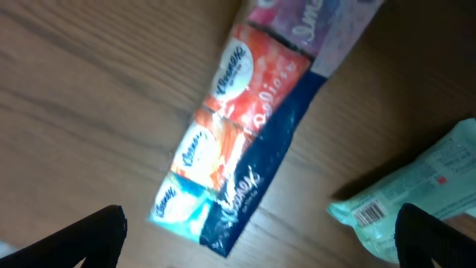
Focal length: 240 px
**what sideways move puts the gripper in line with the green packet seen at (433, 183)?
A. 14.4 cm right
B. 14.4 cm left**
A. 14.4 cm right

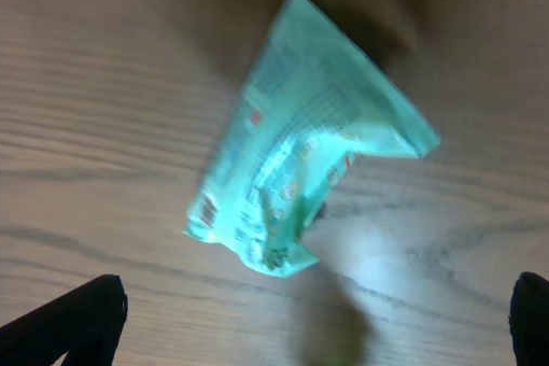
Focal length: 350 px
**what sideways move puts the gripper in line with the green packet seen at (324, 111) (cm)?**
1.5 cm right

